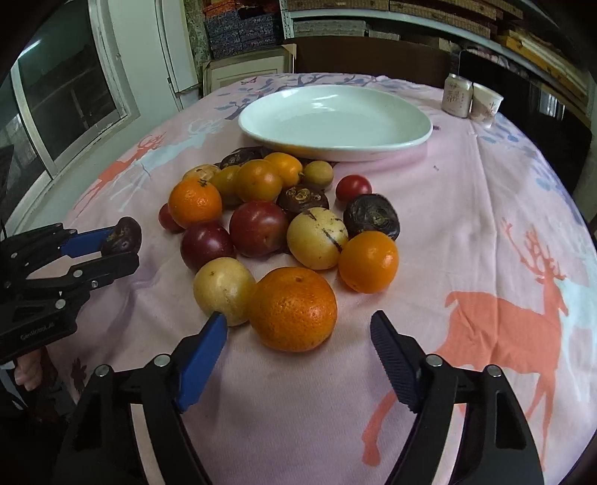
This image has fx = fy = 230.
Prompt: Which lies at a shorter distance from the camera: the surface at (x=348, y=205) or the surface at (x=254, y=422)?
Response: The surface at (x=254, y=422).

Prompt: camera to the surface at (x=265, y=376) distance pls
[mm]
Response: ~113 millimetres.

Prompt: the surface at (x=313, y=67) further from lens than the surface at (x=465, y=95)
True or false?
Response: True.

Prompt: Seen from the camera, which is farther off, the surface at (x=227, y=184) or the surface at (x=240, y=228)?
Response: The surface at (x=227, y=184).

